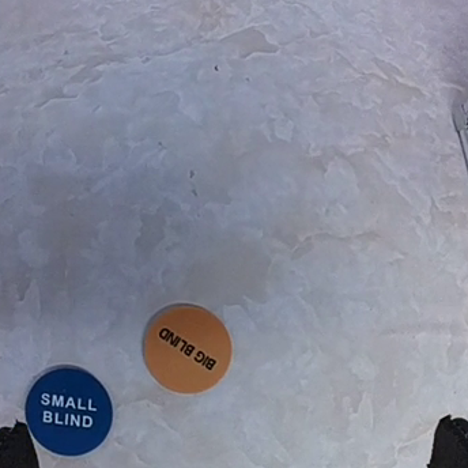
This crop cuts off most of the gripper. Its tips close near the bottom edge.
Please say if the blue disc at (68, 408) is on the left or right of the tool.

Left.

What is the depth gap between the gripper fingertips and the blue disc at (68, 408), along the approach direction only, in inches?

4.2in.

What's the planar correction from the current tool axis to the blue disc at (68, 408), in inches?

Left: 3.4in, down: 4.3in.

